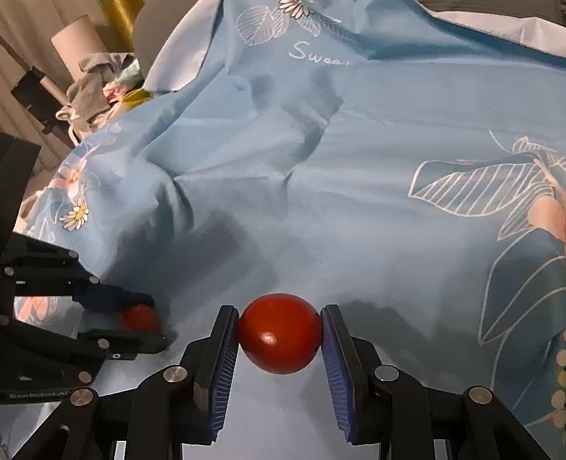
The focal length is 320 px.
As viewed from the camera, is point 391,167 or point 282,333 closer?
point 282,333

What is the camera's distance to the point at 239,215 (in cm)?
24.3

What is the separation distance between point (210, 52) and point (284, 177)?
1.261ft

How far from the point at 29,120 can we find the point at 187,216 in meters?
1.885

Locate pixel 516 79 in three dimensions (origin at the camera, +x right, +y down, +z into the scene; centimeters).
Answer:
(27.3, -17.6, 26.7)

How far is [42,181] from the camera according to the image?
164.3cm

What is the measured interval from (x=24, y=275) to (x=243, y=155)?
0.191 meters

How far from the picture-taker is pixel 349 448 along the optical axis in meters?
0.126

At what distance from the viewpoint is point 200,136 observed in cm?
35.4

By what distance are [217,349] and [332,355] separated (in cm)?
3.6

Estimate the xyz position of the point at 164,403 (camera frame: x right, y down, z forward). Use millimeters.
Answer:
(-29, 42, 66)

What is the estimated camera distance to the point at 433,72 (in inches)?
12.58

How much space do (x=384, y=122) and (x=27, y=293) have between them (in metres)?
0.315

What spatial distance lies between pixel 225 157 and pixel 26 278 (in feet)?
0.612

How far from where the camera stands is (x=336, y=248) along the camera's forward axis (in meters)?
0.203

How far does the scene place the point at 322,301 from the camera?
0.605 ft

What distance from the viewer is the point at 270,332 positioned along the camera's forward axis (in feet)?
0.352

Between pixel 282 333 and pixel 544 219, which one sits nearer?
pixel 282 333

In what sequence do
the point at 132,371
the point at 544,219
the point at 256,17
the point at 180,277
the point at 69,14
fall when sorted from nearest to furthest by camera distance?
the point at 544,219
the point at 132,371
the point at 180,277
the point at 256,17
the point at 69,14

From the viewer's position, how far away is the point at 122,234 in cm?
23.3

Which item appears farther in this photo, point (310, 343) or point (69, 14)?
point (69, 14)

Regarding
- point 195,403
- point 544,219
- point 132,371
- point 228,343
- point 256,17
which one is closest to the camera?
point 195,403

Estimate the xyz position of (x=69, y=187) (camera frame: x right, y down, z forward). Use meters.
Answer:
(-0.315, -0.064, 0.391)
